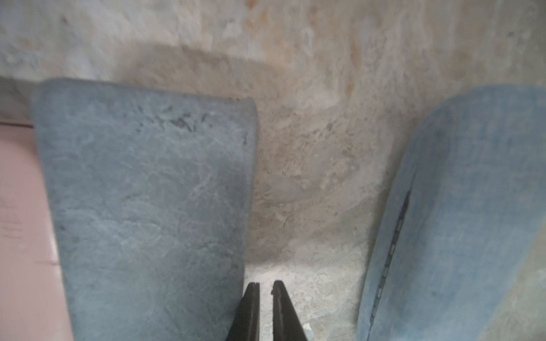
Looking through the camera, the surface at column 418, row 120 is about 0.101 m away.
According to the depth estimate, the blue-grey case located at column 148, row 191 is 0.070 m from the camera.
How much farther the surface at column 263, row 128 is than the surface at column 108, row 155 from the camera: 0.031 m.
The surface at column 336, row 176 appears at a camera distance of 0.105 m.
